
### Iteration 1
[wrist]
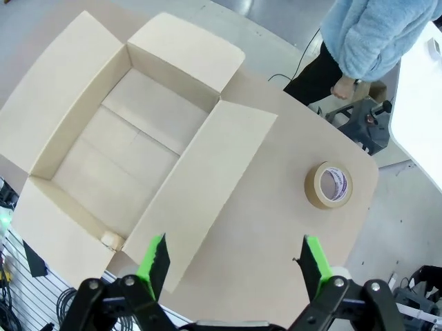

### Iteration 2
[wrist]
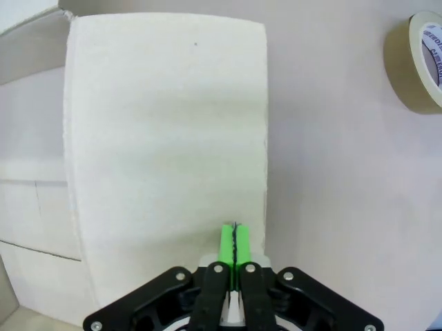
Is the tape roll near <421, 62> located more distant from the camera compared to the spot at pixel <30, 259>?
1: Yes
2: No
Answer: 2
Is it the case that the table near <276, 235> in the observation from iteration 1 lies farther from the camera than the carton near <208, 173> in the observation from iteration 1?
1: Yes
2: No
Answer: 1
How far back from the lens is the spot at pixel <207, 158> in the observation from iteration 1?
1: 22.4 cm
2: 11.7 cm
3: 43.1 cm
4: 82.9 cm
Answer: 3
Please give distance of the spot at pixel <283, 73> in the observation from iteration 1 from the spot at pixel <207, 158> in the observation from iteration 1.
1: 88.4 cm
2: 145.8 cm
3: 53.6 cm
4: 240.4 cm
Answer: 2
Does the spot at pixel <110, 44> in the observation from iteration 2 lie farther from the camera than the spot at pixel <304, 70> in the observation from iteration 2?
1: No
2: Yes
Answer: 1
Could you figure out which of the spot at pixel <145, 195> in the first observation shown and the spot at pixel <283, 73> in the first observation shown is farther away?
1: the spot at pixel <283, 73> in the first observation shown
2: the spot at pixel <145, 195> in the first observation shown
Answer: 1
